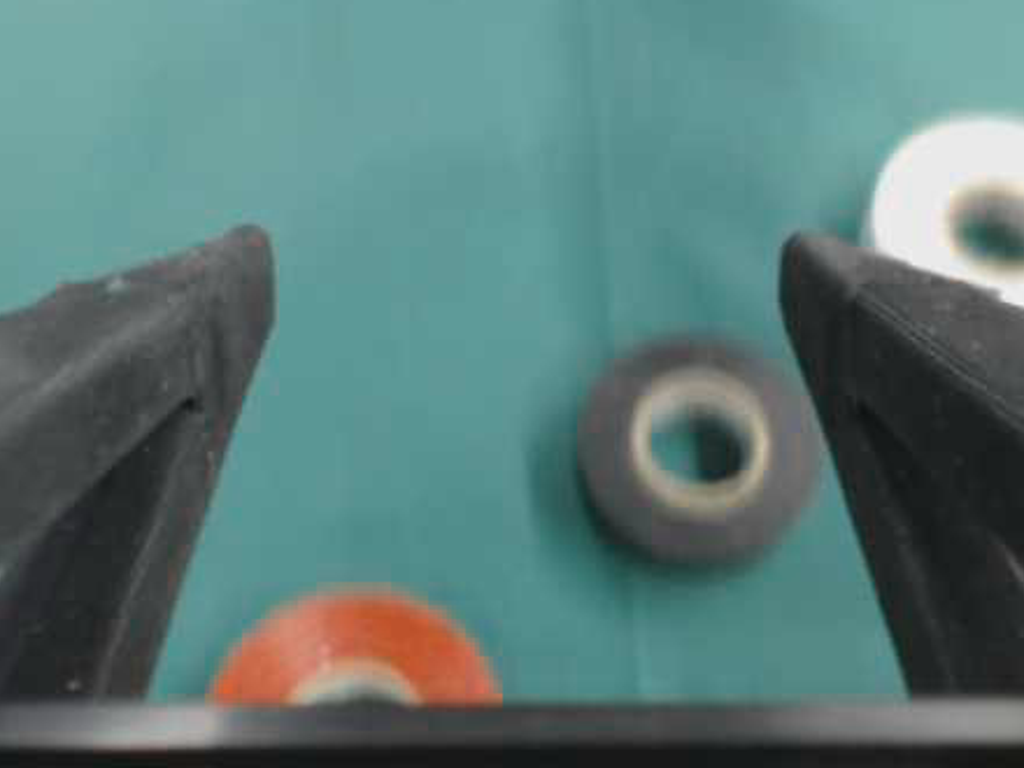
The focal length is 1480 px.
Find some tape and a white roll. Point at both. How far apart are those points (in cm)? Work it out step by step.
Tape: at (345, 645), depth ≈ 37.3 cm
White roll: at (992, 203), depth ≈ 45.7 cm
Difference in the image plane ≈ 22.0 cm
Depth difference = 45.7 - 37.3 = 8.4 cm
Straight-line distance = √(difference in the image plane² + depth difference²) = √(22.0² + 8.4²) = 23.5 cm
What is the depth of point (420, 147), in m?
0.470
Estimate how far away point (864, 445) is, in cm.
14.2
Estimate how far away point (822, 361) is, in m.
0.153
